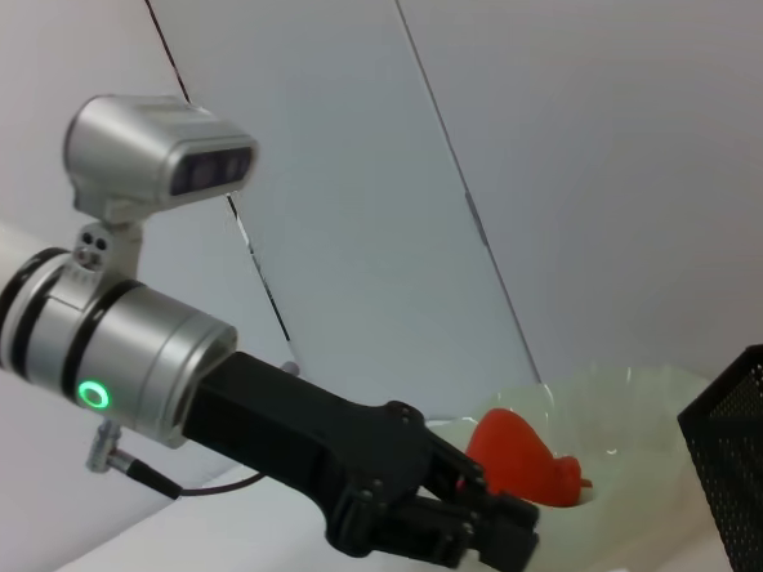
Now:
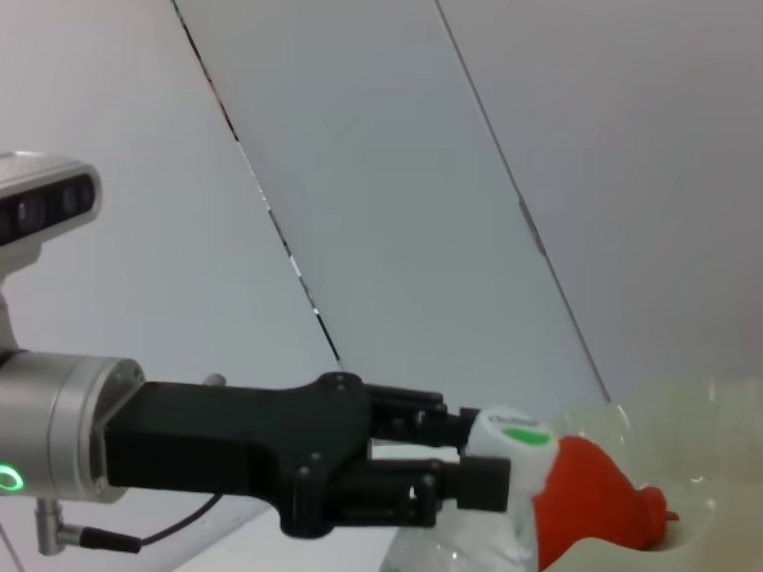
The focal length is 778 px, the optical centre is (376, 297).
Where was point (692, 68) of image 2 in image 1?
[624, 82]
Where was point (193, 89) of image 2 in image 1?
[156, 67]
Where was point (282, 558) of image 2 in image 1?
[228, 522]
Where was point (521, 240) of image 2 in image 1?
[465, 230]
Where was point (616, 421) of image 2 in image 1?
[543, 399]
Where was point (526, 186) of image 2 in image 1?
[472, 180]
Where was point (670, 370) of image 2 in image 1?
[594, 355]
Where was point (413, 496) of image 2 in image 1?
moved
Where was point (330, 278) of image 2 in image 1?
[284, 259]
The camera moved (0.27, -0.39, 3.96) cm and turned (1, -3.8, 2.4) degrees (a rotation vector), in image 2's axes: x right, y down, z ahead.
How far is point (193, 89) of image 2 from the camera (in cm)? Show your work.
Match in image 1: (156, 67)
Lens distortion: small
With the camera's turn undone = (156, 67) rotated by (-1, 3.8, -2.4) degrees = (203, 93)
Disparity in x = 203 − 193 = 10 px
Pixels from centre = 203 − 376 = -173 px
Depth = (focal length × move right − pixels from centre × move ahead) / disparity = (778 × 0.27 − (-173) × 3.96) / 10 = (210.06 − (-685.08)) / 10 = 895.14 / 10 = 89.5 cm
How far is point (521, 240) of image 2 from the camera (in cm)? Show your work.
Match in image 1: (465, 230)
Lens distortion: small
With the camera's turn undone = (465, 230) rotated by (-1, 3.8, -2.4) degrees = (515, 238)
Disparity in x = 515 − 521 = -6 px, too small to triangulate
Depth ≈ 63.3 cm
